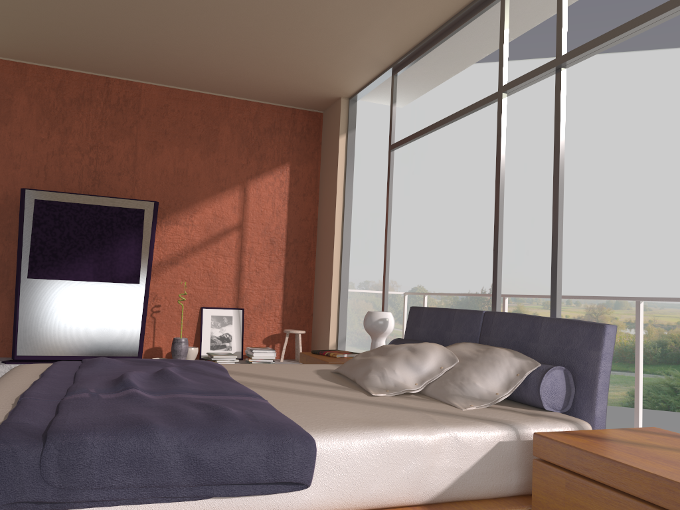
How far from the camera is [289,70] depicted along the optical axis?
18.7 ft

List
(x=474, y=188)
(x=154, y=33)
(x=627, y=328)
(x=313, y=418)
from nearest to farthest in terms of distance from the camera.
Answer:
(x=313, y=418) < (x=154, y=33) < (x=627, y=328) < (x=474, y=188)

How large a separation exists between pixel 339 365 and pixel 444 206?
65.2 ft

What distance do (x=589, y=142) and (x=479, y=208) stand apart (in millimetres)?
4566

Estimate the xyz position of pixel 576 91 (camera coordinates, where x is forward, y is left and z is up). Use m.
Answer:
(21.79, -8.73, 6.03)

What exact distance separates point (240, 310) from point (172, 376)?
3.93m

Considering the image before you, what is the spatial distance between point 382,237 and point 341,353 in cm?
1952

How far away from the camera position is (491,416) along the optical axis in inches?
87.9

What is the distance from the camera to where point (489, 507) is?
200 centimetres

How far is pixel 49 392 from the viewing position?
2.22m

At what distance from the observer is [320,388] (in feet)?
8.90

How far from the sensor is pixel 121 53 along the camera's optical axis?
216 inches

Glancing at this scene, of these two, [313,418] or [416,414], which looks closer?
[313,418]

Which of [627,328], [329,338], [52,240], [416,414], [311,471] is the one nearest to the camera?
[311,471]

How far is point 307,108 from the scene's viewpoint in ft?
22.4

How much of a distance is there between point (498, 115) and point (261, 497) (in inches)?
117

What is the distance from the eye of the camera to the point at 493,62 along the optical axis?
22826 millimetres

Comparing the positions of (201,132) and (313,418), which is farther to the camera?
(201,132)

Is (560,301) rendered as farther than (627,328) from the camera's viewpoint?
No

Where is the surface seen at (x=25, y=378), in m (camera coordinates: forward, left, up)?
(2.61, 1.39, -0.55)

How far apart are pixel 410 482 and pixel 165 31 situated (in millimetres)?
4365

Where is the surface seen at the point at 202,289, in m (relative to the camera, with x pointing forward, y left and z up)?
(6.31, 1.47, -0.37)

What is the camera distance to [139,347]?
5604 millimetres
